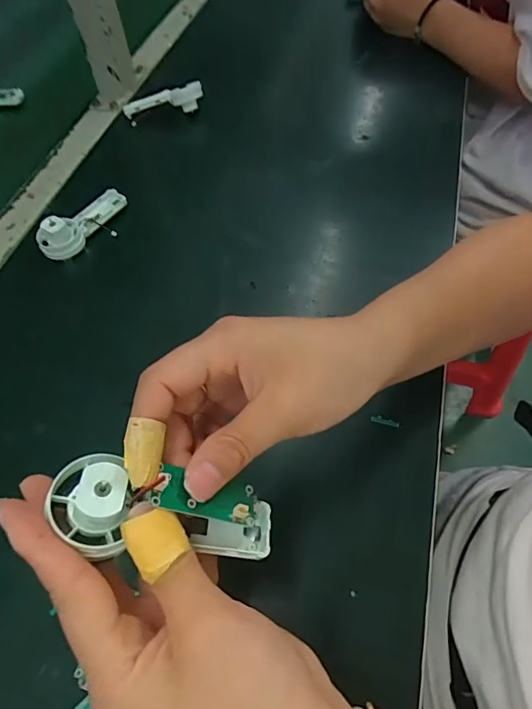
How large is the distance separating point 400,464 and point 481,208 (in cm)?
50.0

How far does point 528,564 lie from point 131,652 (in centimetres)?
23.3

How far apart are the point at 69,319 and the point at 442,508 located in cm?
37.2

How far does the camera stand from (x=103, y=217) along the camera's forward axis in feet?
1.442

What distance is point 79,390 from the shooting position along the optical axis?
35.1cm

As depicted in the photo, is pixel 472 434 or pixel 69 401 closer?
pixel 69 401

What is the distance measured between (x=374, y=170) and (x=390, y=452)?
1.598ft

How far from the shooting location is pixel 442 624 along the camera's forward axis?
0.339 meters

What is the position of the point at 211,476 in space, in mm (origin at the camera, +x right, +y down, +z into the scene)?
(-22, 49, 185)

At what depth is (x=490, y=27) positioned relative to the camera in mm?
536

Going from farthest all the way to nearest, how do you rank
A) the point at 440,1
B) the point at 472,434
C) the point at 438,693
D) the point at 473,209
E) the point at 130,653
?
the point at 472,434 > the point at 473,209 > the point at 440,1 > the point at 438,693 > the point at 130,653

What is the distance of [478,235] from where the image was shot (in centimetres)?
32.6

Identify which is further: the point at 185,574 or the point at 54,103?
the point at 54,103

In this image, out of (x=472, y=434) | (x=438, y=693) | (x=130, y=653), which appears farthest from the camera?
(x=472, y=434)

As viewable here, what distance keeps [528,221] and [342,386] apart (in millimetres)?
225

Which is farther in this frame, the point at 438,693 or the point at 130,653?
the point at 438,693

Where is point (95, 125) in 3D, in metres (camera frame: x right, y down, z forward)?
(-0.200, -0.268, 0.538)

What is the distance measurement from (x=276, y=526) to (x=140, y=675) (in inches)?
6.88

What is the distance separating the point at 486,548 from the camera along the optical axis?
317 mm

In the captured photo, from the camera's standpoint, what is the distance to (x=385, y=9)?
0.607 m

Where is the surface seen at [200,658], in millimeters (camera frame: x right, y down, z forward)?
(-21, 97, 147)

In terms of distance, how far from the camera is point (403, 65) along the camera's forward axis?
0.667m

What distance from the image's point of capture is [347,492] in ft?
1.066
